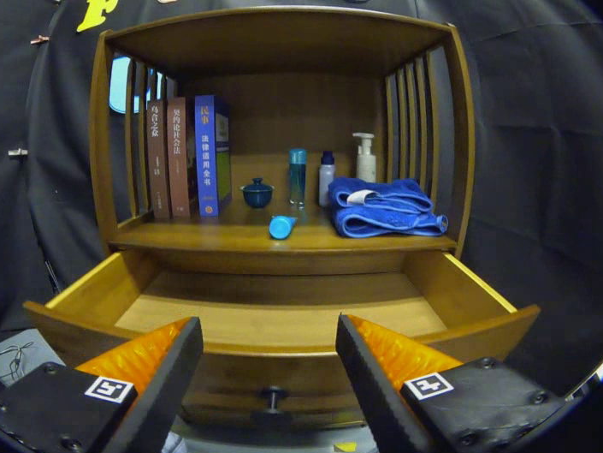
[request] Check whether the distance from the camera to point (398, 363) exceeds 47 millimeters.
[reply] Yes.
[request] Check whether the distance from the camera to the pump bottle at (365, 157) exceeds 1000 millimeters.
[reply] No.
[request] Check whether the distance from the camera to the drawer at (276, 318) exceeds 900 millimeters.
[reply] No.
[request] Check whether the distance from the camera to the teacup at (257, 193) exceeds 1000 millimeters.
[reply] No.
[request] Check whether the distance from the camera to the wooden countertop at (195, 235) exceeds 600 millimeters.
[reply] No.
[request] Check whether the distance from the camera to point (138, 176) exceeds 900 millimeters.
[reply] No.
